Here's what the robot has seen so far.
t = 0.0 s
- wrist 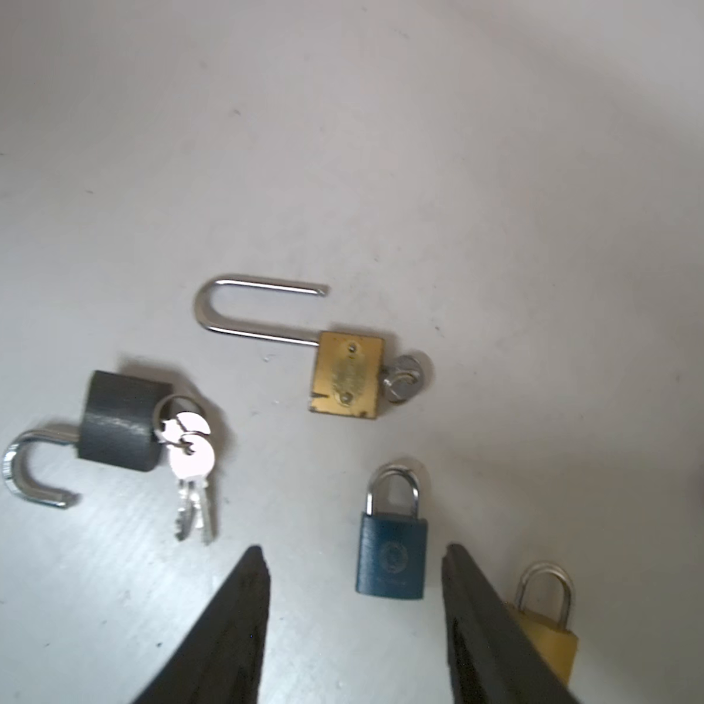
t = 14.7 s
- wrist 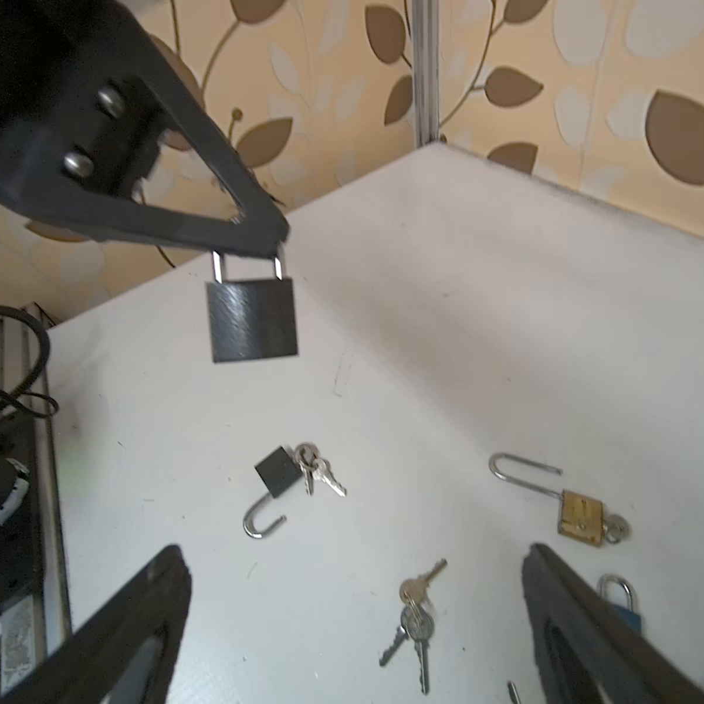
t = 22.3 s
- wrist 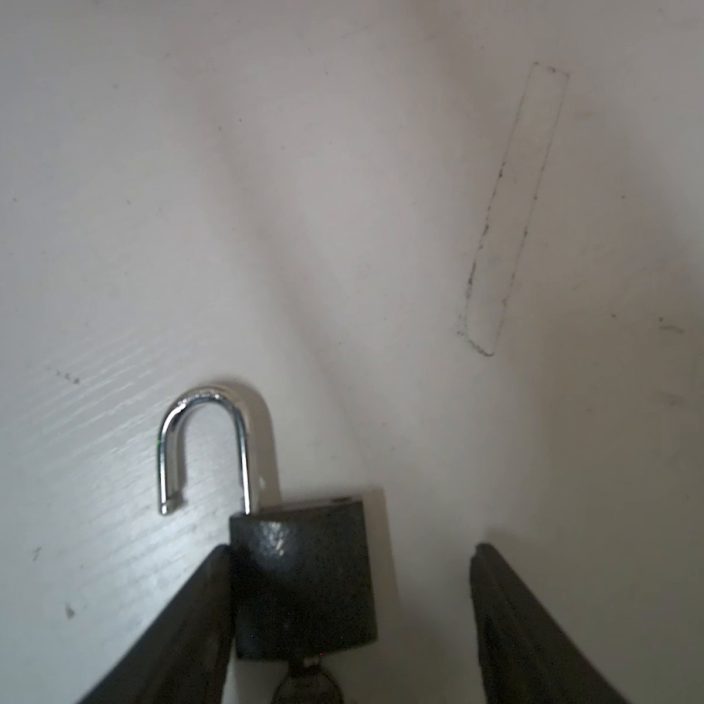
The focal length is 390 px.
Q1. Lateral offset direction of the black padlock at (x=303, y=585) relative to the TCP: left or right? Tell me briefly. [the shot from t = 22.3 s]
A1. Looks like left.

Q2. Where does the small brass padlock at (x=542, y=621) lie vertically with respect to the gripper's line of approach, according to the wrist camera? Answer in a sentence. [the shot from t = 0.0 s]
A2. Go 2 inches down.

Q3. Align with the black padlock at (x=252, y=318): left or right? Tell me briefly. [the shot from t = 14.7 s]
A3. Confirmed: left.

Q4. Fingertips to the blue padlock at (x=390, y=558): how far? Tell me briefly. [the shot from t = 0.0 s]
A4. About 2 inches from the blue padlock at (x=390, y=558).

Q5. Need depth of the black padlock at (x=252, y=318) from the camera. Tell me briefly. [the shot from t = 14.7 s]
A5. Roughly 6 inches from the viewpoint.

